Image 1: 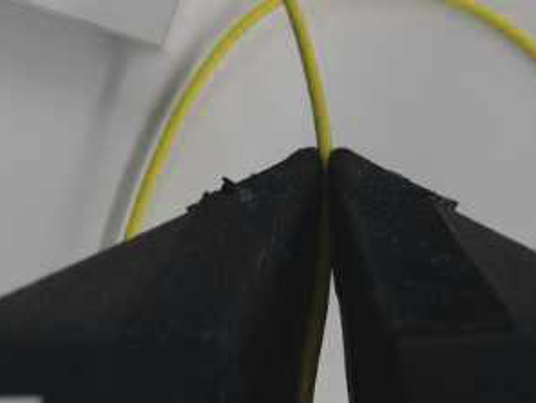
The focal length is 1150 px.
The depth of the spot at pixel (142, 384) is 7.2 centimeters.
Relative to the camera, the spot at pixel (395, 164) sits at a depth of 21.4 centimeters.
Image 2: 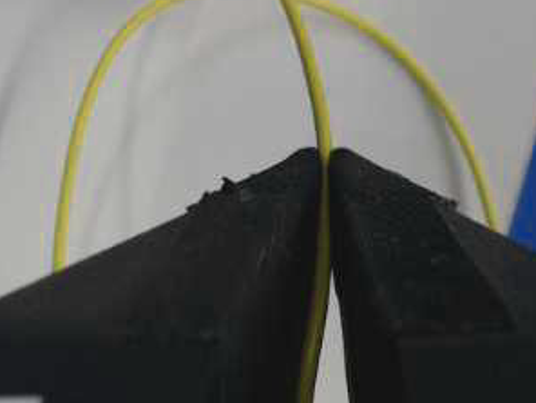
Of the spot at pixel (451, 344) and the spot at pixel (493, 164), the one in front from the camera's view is the spot at pixel (451, 344).
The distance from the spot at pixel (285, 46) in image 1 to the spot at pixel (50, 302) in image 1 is 12.9 centimeters.
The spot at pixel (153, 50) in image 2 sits 24.8 centimeters from the camera.
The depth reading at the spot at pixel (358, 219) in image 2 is 12.1 centimeters.
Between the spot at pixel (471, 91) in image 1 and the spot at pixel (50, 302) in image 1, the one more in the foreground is the spot at pixel (50, 302) in image 1.
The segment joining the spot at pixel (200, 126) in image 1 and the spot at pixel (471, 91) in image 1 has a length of 5.1 centimeters.
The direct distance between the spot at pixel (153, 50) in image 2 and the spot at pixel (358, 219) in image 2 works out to 13.6 centimeters.
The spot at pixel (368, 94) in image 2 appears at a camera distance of 25.7 centimeters.
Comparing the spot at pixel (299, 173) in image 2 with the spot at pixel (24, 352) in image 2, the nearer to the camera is the spot at pixel (24, 352) in image 2.
